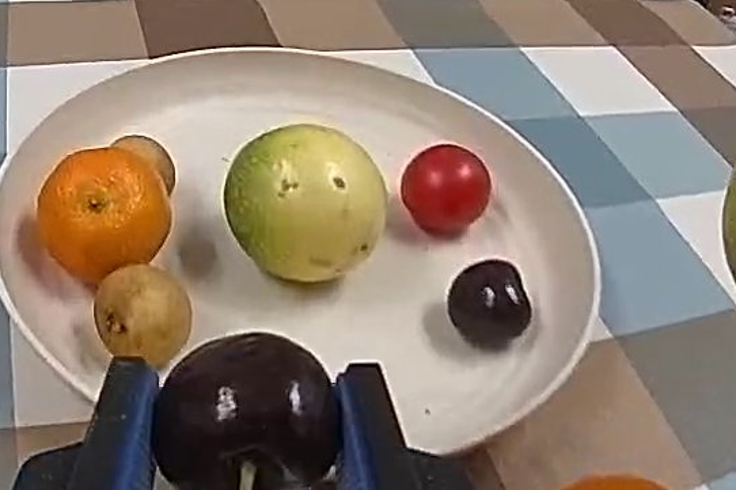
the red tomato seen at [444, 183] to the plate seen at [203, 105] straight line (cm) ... 12
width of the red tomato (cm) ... 4
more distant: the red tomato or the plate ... plate
